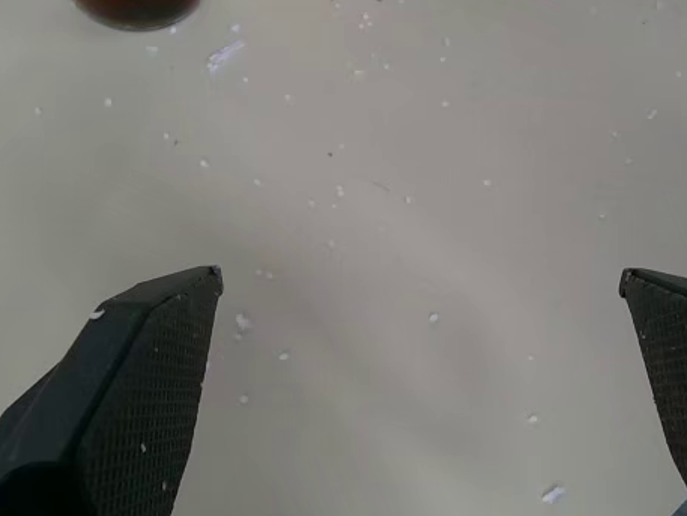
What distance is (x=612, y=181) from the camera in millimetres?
224

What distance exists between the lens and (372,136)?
0.222m

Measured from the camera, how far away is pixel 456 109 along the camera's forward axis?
23.1cm

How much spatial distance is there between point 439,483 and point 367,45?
6.54 inches

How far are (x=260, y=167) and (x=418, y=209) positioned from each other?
0.189 ft

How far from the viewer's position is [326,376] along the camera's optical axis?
0.601ft

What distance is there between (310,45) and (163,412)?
0.623 ft

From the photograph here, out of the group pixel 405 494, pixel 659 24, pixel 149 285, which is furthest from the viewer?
pixel 659 24

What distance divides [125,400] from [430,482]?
0.421 ft

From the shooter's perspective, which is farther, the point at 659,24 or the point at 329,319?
the point at 659,24

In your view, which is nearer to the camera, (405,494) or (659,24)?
(405,494)

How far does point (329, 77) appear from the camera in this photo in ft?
0.757

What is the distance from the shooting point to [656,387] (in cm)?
9.3

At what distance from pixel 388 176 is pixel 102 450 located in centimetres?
16.6

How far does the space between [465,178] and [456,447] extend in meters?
0.096

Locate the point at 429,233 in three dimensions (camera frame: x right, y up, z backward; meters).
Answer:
(0.030, 0.008, -0.208)

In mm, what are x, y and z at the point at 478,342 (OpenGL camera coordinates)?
(44, -28, -194)

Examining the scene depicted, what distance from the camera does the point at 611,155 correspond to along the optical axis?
0.229 m

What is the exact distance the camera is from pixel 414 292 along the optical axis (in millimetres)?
199

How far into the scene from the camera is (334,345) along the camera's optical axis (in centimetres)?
18.8

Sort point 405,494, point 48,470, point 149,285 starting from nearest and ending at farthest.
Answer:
point 48,470, point 149,285, point 405,494

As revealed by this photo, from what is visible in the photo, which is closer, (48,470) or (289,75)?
(48,470)

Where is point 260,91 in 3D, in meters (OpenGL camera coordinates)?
(-0.031, 0.063, -0.225)
